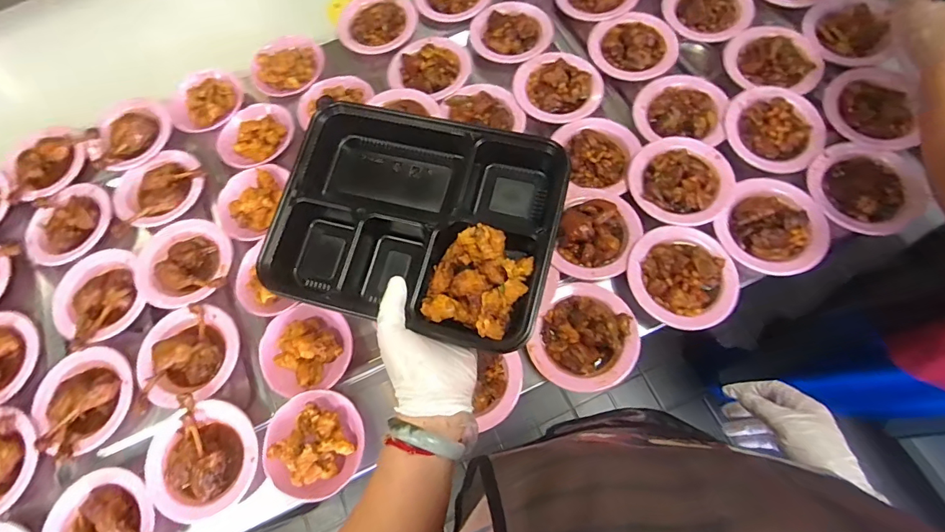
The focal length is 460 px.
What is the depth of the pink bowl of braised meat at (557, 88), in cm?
78.5
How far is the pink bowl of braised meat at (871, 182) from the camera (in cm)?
67.6
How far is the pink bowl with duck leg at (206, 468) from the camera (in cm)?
61.8
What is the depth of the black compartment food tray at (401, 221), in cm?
45.7
